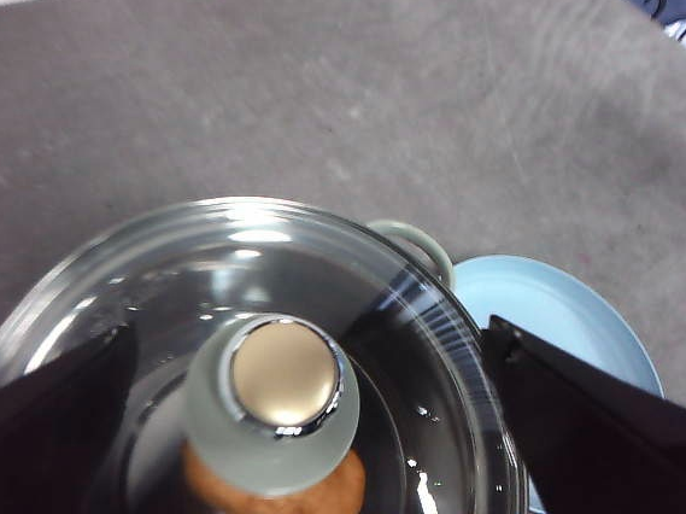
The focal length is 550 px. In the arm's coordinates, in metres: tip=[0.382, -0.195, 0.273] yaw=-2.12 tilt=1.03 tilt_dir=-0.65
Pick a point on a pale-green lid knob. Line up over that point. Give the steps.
Pale-green lid knob: at (273, 399)
Going straight down, the gripper lands at: (277, 432)
Gap right in the picture: about -0.002 m
Gap up in the picture: about 0.011 m
Picture right, in the arm's axes = (cos(yaw), sin(yaw)) = (cos(-2.12), sin(-2.12)) = (-0.522, -0.853)
Picture up, in the arm's axes = (-sin(yaw), cos(yaw)) = (0.853, -0.522)
Move = gap right * picture right + gap up * picture up = -0.002 * (-0.522, -0.853) + 0.011 * (0.853, -0.522) = (0.010, -0.004) m
Target = tip + move = (0.382, -0.195) + (0.010, -0.004) = (0.392, -0.199) m
Length of the move = sqrt(0.010^2 + (-0.004)^2) = 0.011 m
Lined up before the move (within 0.02 m)? 0.011 < 0.02, so yes
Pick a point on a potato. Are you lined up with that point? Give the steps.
Potato: at (332, 491)
Going straight down, the gripper lands at: (277, 432)
Gap right in the picture: about 0.035 m
Gap up in the picture: about 0.002 m
Picture right, in the arm's axes = (cos(yaw), sin(yaw)) = (cos(-2.12), sin(-2.12)) = (-0.522, -0.853)
Picture up, in the arm's axes = (-sin(yaw), cos(yaw)) = (0.853, -0.522)
Move = gap right * picture right + gap up * picture up = 0.035 * (-0.522, -0.853) + 0.002 * (0.853, -0.522) = (-0.017, -0.031) m
Target = tip + move = (0.382, -0.195) + (-0.017, -0.031) = (0.365, -0.226) m
Length of the move = sqrt((-0.017)^2 + (-0.031)^2) = 0.035 m
Lined up (within 0.02 m)? 0.035 >= 0.02, so no
